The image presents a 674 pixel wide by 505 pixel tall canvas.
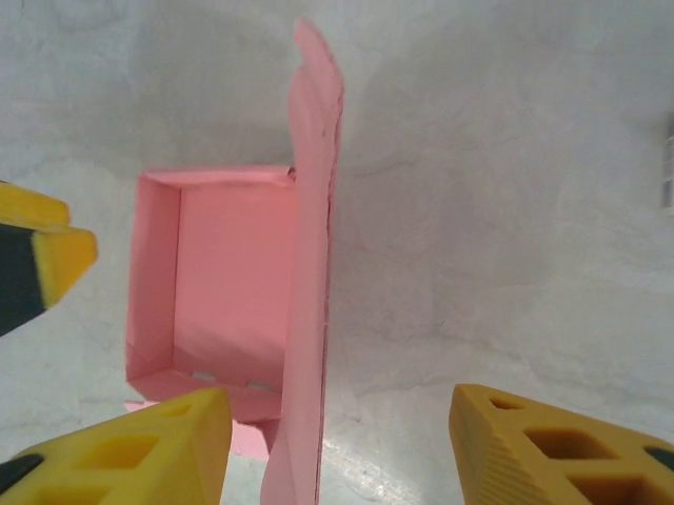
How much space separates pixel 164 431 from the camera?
0.071m

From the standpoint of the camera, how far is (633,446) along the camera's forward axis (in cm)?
6.2

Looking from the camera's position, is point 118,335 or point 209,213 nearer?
point 209,213

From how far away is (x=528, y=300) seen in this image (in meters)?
0.249

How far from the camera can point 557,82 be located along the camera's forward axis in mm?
243

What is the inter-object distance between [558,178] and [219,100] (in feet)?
0.768

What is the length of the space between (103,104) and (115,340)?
189 mm

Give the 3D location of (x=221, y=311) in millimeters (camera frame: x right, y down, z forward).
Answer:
(-81, 43, 303)

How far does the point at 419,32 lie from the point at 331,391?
0.802 feet

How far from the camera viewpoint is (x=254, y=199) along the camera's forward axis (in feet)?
0.968

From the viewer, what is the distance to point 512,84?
0.819 feet

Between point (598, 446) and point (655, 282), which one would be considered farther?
point (655, 282)

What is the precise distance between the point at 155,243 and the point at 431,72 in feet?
0.718

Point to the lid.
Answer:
[311,316]

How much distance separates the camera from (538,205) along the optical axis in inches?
9.73

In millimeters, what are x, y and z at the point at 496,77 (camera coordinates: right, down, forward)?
(101, -108, 252)

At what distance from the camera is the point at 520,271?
0.250 meters

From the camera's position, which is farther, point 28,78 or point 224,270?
point 28,78
